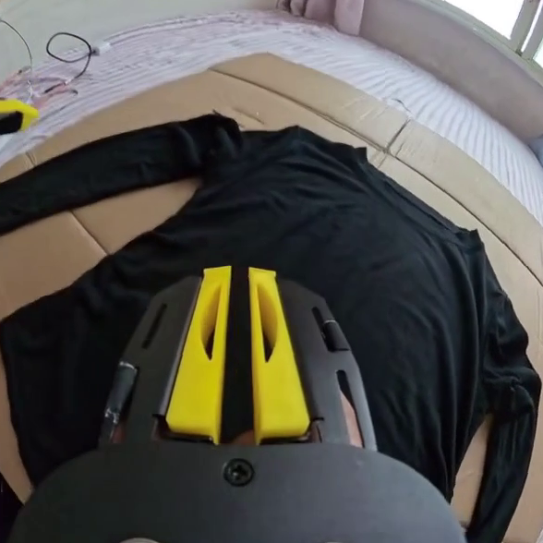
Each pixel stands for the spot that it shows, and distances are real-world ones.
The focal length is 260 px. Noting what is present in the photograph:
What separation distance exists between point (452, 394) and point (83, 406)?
1.365 ft

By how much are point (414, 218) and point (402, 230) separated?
2.08 inches

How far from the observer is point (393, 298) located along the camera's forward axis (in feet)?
1.028

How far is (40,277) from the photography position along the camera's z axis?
0.791 ft

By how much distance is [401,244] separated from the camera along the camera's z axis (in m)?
0.369

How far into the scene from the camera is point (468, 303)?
336 mm

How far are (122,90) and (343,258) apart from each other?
0.684 m

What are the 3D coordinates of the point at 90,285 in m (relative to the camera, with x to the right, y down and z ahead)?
(-0.199, 0.016, 0.242)

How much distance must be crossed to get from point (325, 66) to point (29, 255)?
1.088m

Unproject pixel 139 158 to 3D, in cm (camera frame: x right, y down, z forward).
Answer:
(-20.6, -18.3, 35.6)

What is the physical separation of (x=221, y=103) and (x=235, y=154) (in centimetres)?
22.5

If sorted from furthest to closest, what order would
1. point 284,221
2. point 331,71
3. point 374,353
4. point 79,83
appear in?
point 331,71, point 79,83, point 284,221, point 374,353

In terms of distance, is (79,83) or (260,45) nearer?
(79,83)

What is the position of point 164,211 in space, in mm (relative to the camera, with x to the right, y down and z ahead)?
(-144, -83, 327)

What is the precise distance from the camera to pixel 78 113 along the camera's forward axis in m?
0.435

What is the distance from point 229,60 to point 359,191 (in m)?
0.633

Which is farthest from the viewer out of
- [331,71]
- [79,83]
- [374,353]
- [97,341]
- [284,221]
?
[331,71]

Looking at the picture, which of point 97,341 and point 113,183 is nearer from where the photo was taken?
point 97,341

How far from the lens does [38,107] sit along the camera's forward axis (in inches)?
17.13

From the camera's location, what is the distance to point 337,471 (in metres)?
0.045

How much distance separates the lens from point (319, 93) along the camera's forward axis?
60.0 cm

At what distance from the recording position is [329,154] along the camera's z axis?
447mm

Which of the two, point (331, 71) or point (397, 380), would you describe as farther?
point (331, 71)
